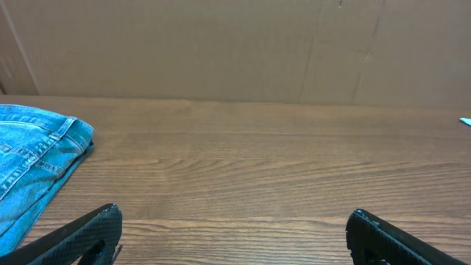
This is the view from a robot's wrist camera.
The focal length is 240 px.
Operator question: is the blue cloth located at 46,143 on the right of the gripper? No
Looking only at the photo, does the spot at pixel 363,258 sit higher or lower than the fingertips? In the photo, the spot at pixel 363,258 appears lower than the fingertips.
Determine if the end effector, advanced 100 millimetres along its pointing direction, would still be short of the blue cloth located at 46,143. Yes
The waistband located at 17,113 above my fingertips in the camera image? Yes.
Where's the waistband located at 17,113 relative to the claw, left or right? Left for the waistband located at 17,113.
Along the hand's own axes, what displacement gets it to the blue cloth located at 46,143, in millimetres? It's 254 millimetres to the left, 80 millimetres down and 206 millimetres forward in the gripper's frame.
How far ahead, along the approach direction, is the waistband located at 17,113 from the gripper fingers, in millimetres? 252 millimetres ahead.
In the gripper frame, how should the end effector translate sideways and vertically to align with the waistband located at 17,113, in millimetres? To center the waistband located at 17,113 on the tool axis, the gripper moves 322 millimetres to the left and 55 millimetres down.
